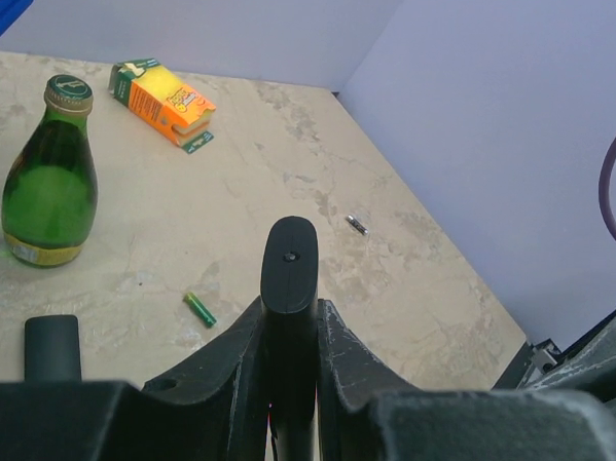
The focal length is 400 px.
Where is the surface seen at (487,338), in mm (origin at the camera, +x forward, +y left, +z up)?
(681, -312, -187)

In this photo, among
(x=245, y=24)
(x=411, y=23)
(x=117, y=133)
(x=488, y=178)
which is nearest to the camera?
(x=117, y=133)

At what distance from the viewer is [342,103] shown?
1.01 metres

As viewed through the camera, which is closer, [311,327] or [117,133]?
[311,327]

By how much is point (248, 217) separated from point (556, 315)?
0.62m

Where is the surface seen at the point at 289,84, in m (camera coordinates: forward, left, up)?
(0.875, 0.040, 0.316)

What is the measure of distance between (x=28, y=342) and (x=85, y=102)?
19.7 cm

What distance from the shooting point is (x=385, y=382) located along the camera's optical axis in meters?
0.07

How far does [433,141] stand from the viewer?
86.0 centimetres

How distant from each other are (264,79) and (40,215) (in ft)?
1.95

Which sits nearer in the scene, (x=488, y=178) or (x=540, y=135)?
(x=540, y=135)

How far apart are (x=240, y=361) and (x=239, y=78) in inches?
30.35

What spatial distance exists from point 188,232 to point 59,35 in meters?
0.33

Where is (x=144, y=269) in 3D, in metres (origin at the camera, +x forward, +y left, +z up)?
(0.427, 0.173, -0.042)

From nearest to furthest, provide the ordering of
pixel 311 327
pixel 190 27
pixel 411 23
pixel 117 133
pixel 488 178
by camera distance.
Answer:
pixel 311 327
pixel 117 133
pixel 190 27
pixel 488 178
pixel 411 23

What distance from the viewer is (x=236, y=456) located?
0.07 metres

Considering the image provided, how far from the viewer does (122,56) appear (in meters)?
0.61

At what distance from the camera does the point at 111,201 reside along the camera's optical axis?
45.7 cm

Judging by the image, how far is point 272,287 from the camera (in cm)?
10.0

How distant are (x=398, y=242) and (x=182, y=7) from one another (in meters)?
0.51

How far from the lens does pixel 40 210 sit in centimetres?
32.1

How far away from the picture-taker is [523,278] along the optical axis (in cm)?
77.7

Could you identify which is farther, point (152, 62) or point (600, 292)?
point (600, 292)
